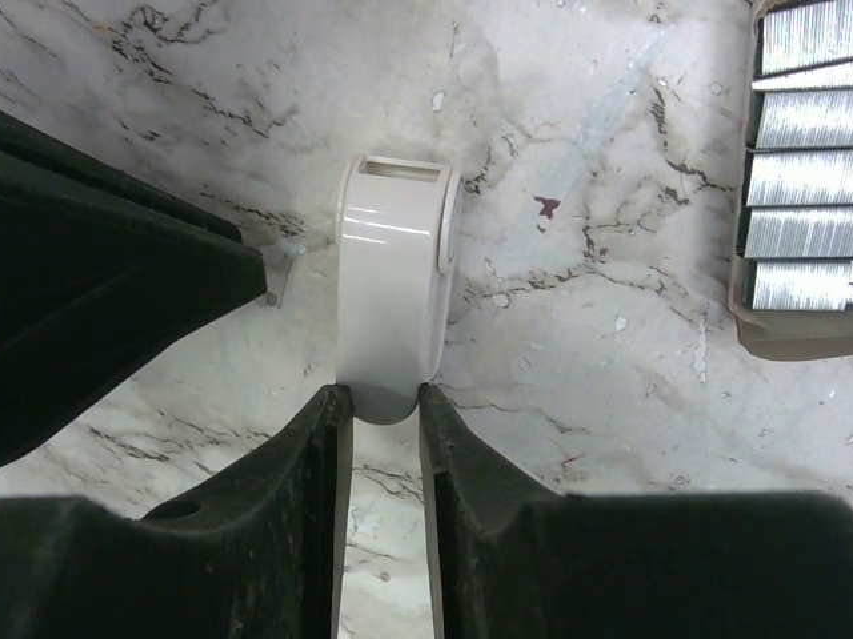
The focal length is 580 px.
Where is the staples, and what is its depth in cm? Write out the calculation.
Pixel: (839, 172)
Opposite edges: (834, 151), (835, 205)
Span in pixels = sqrt((835 - 834)^2 + (205 - 151)^2) = 54 px
True span ≈ 1.2 cm
Distance from the camera = focal length * true span / span in pixels = 580 * 1.2 / 54 = 12.9 cm
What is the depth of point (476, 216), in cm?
15.3
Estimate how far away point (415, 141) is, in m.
0.15
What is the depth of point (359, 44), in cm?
14.2
